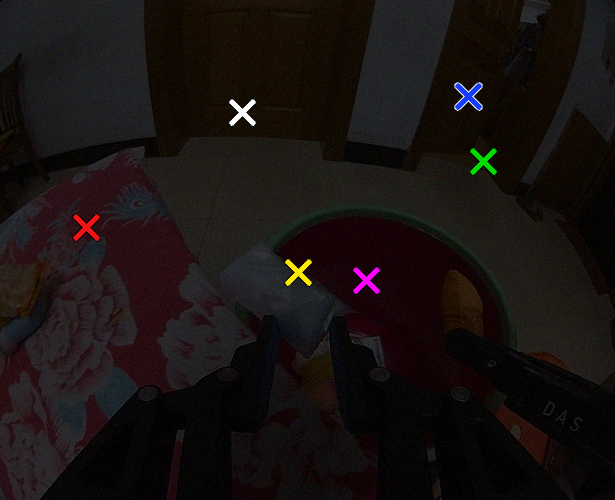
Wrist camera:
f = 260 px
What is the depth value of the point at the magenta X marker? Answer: Around 34.1cm
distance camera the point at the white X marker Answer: Around 128.9cm
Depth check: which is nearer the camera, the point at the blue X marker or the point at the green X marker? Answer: The point at the blue X marker
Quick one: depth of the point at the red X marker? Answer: Around 18.7cm
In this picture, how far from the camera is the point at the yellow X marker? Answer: Around 13.5cm
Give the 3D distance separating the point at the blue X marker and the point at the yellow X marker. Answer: Around 193.1cm
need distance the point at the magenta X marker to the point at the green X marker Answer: Around 212.1cm
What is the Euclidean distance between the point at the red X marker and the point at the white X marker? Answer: Around 133.1cm
